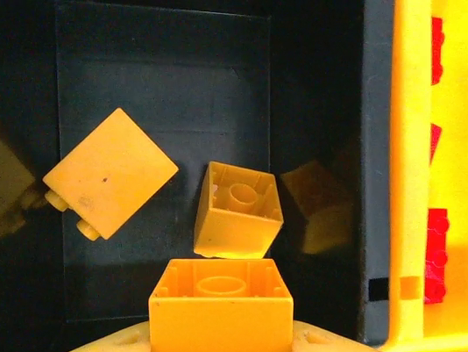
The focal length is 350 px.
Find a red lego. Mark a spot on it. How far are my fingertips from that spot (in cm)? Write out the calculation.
Where the fingertips would meet: at (221, 342), depth ≈ 9.3 cm
Red lego: at (438, 223), depth ≈ 16.3 cm
Ahead = object depth - fingertip depth = 16.3 - 9.3 = 7.0 cm
Right of the fingertips ≈ 10.4 cm
Down from the fingertips ≈ -3.0 cm
Straight-line distance = √(ahead² + right² + down²) = √(7.0² + 10.4² + (-3.0)²) = 12.9 cm
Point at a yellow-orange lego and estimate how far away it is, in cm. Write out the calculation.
Location: (115, 170)
Edge pixels: (74, 210), (148, 137)
Span in the image = √((148 - 74)² + (210 - 137)²) = 104 px
Actual span ≈ 3.8 cm
Distance = focal length × actual span / span in the image = 350 × 3.8 / 104 = 12.8 cm
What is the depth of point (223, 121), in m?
0.163
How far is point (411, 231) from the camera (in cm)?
9.9
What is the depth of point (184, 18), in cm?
15.8
